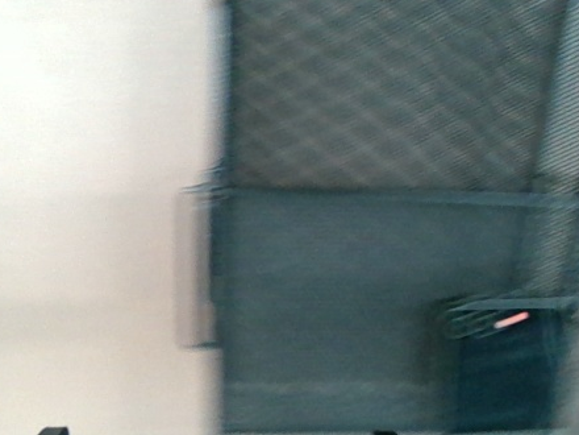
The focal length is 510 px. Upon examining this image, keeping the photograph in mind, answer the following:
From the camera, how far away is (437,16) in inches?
14.86

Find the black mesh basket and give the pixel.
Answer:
(387,203)

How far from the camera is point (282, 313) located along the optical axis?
1.335 ft

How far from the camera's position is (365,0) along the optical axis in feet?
1.216

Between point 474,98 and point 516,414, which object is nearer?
point 474,98

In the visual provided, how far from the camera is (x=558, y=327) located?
0.423m

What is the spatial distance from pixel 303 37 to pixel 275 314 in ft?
0.684

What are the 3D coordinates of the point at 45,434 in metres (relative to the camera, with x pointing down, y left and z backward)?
(0.060, 0.068, -0.133)

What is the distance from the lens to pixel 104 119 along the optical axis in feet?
1.218

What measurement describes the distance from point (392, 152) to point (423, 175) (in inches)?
1.20

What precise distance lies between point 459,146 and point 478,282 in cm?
11.0

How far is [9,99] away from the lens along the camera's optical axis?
362mm

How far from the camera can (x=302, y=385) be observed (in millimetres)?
421

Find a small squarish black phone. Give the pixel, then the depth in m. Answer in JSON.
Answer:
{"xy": [505, 361], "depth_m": 0.427}

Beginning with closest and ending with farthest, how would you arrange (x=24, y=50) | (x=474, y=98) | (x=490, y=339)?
(x=24, y=50)
(x=474, y=98)
(x=490, y=339)

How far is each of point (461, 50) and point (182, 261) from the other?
259mm

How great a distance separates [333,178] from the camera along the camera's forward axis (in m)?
0.394

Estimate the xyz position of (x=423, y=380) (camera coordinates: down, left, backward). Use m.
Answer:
(0.139, -0.113, -0.430)

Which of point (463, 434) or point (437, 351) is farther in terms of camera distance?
point (437, 351)
